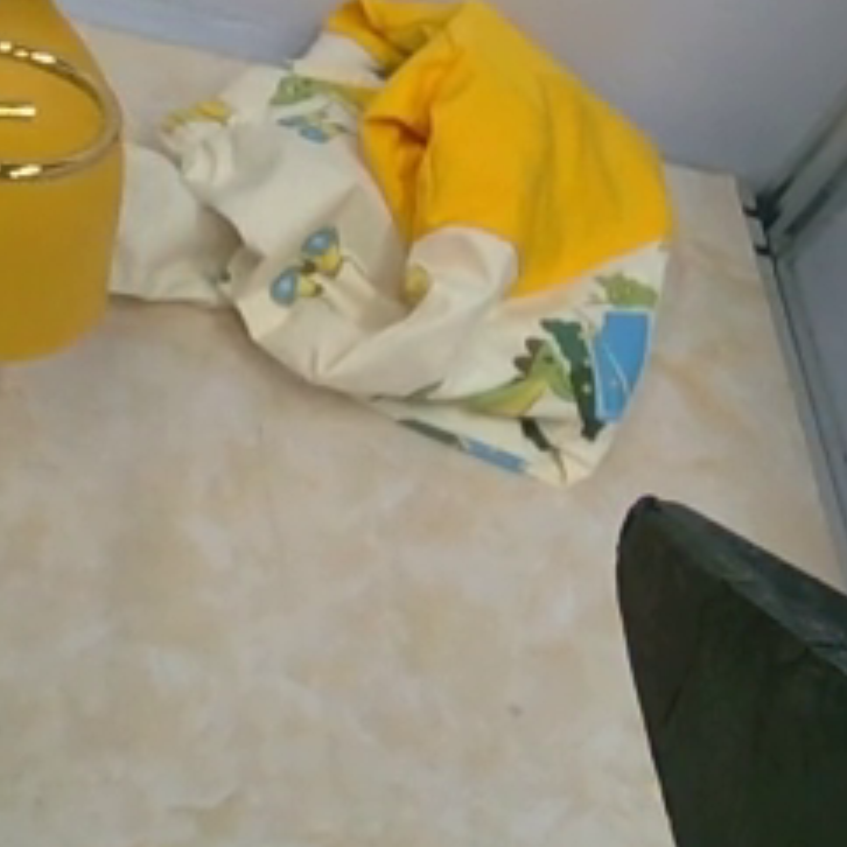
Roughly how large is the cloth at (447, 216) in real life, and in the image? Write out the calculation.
True span ≈ 22.8 cm
Edge pixels: (203, 102), (653, 312)
Apparent span = √((653 − 203)² + (312 − 102)²) = 497 px
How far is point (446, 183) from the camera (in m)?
0.569
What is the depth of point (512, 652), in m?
0.547
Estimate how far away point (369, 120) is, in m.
0.595
